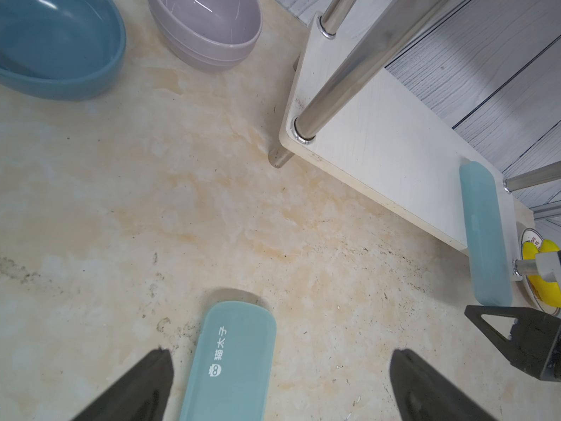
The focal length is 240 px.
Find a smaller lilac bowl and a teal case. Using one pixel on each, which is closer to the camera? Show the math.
Smaller lilac bowl: at (210, 29), depth ≈ 27.9 cm
Teal case: at (227, 389), depth ≈ 21.0 cm
Depths: 21.0 < 27.9
Closer: teal case
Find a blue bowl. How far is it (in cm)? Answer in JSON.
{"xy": [48, 45], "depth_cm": 20.9}
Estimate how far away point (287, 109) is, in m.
0.25
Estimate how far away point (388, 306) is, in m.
0.34
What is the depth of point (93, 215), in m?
0.20
